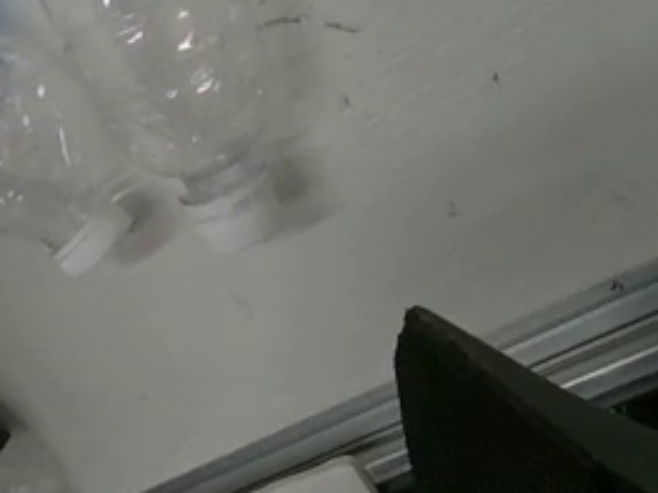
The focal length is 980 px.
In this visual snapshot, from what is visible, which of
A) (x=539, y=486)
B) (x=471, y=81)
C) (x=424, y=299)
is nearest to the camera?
(x=539, y=486)

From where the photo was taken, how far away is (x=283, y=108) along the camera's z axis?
358mm

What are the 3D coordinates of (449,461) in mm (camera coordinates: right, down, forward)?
(14, 27, 129)

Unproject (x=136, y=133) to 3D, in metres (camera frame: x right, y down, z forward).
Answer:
(-0.072, -0.042, 0.361)

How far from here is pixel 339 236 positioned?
1.234 feet

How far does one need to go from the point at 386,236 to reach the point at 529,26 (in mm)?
90

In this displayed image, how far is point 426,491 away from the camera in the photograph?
5.55 inches

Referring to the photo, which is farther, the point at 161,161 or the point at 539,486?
the point at 161,161

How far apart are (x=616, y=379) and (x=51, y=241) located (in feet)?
0.701

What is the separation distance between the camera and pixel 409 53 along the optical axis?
1.125ft

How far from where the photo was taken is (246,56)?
0.350 metres

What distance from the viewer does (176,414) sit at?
1.393 feet

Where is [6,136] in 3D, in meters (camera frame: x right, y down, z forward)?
(-0.126, -0.043, 0.368)

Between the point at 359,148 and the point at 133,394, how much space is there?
0.498 feet

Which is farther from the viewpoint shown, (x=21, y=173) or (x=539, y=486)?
(x=21, y=173)

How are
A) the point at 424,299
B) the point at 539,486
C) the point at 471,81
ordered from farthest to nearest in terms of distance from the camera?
the point at 424,299 → the point at 471,81 → the point at 539,486

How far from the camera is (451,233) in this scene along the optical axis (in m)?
0.369

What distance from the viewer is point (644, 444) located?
0.100 m

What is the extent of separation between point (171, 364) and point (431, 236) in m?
0.124

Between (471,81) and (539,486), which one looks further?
(471,81)

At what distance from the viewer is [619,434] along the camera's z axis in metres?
0.103

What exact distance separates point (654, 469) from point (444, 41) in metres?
0.264

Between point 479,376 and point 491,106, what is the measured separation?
24.2 cm
